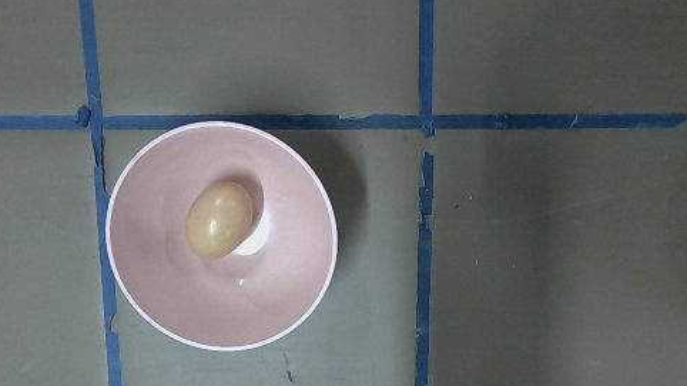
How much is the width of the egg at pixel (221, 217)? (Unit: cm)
5.5 cm

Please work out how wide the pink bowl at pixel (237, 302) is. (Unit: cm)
15.1 cm

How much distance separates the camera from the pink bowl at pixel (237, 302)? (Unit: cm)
47.7 cm

